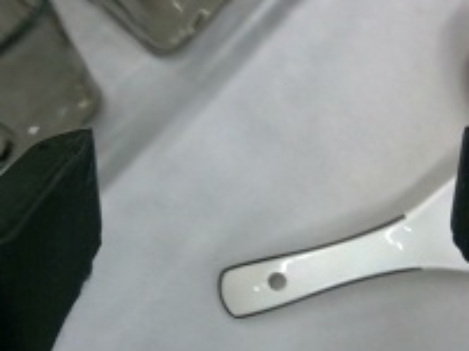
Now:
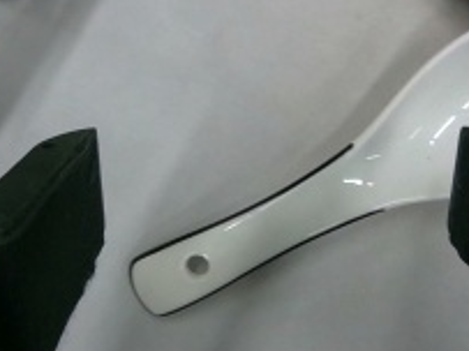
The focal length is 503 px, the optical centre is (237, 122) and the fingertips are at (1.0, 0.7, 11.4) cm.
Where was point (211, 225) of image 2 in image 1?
[289, 253]
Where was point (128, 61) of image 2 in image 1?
[246, 123]
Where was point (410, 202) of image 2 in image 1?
[442, 267]
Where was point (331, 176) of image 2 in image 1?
[384, 236]
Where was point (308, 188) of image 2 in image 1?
[366, 241]
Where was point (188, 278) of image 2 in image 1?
[267, 289]
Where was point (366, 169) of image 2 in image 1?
[411, 237]
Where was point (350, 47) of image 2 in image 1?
[408, 147]
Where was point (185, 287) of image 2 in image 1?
[264, 296]
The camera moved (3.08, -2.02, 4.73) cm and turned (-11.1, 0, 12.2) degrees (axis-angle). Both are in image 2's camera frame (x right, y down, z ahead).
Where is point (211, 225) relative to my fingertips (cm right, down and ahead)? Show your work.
Match in image 1: (289, 253)
Lens distortion: small
With the camera's turn undone = (289, 253) rotated by (11.1, 0, -12.2) degrees = (303, 140)
Disparity in x = 303 - 211 = 92 px
Pixels from centre = 303 - 237 = 66 px
Depth = (focal length × move right - pixels from centre × move ahead) / disparity = (503 × 3.08 - 66 × 4.73) / 92 = (1549.24 - 312.18) / 92 = 1237.06 / 92 = 13.4 cm
Right of the camera = (x - centre x) × depth / focal length = (211 - 237) × 13.4 / 503 = -0.7 cm
Down from the camera = (y - centre y) × depth / focal length = (225 - 122) × 13.4 / 503 = 2.7 cm
Offset = (right, down, depth) - fingertips = (-0.7, 2.7, 13.4) - (1.0, 0.7, 11.4) = (-1.7, 2.0, 2.0) cm
If I closed now, would that point be between the fingertips? no
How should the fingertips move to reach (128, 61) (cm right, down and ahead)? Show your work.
Match in image 1: (246, 123)
Lens distortion: small
With the camera's turn undone = (246, 123) rotated by (11.1, 0, -12.2) degrees = (236, 23)
Disparity in x = 236 - 128 = 108 px
Pixels from centre = 236 - 237 = -1 px
Depth = (focal length × move right - pixels from centre × move ahead) / disparity = (503 × 3.08 - (-1) × 4.73) / 108 = (1549.24 - (-4.73)) / 108 = 1553.97 / 108 = 14.4 cm
Right of the camera = (x - centre x) × depth / focal length = (128 - 237) × 14.4 / 503 = -3.1 cm
Down from the camera = (y - centre y) × depth / focal length = (61 - 122) × 14.4 / 503 = -1.7 cm
Offset = (right, down, depth) - fingertips = (-3.1, -1.7, 14.4) - (1.0, 0.7, 11.4) = (-4.1, -2.4, 3.0) cm
If I closed now, would that point be between the fingertips? no
